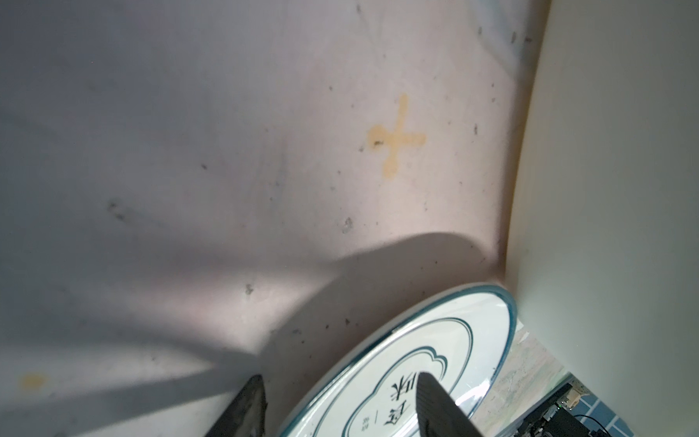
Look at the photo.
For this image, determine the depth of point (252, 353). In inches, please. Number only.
3.4

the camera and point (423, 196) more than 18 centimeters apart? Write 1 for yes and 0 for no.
0

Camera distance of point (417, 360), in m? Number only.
0.121

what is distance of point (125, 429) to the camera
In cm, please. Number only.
7.2

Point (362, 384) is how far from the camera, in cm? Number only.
10.5

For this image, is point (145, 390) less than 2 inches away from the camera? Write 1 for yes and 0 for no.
0

